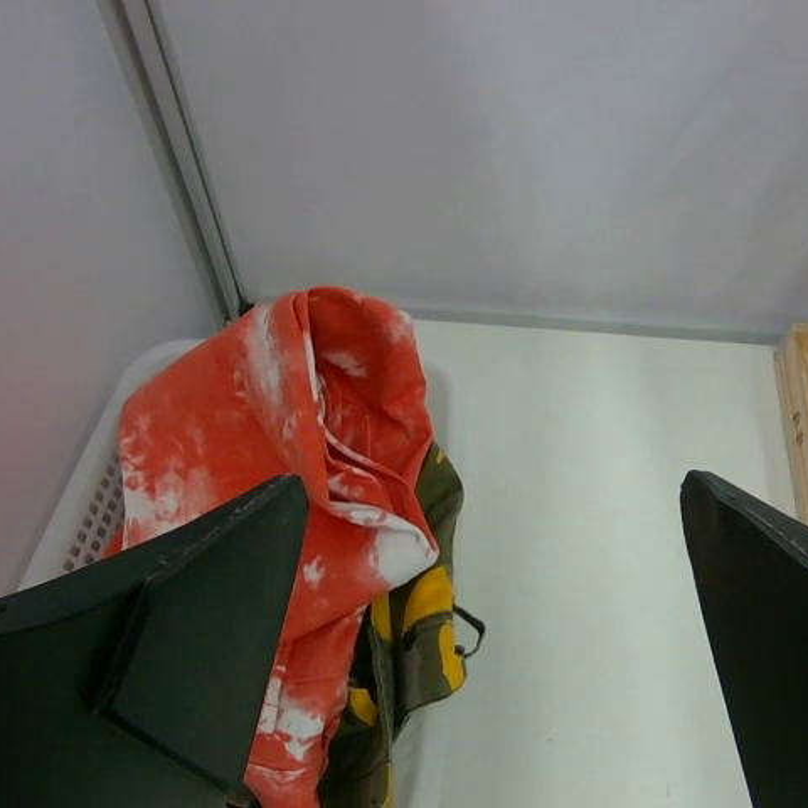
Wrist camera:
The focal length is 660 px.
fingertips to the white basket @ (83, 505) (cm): 40.1
